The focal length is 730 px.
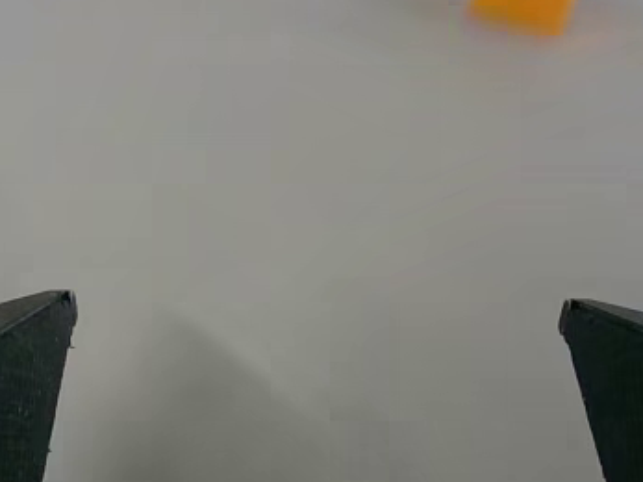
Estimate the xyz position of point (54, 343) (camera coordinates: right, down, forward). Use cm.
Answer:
(-3.3, 1.3, 8.9)

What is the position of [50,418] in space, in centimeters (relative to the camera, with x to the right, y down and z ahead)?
(-3.2, 2.1, 8.4)

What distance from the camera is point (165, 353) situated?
12.6 centimetres

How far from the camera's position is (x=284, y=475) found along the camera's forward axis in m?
0.111

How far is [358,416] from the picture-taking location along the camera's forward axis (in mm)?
122

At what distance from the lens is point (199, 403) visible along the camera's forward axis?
11.9 cm

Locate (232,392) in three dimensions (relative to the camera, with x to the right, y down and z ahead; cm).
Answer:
(-1.5, 2.6, 12.3)

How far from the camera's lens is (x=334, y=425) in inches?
4.73

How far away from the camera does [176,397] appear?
0.119 metres

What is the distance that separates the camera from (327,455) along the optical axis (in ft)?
0.379

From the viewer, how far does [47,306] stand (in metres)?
0.087

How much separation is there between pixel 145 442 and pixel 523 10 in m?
0.210

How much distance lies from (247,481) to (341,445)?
17 mm

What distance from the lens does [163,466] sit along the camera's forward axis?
10.7 cm
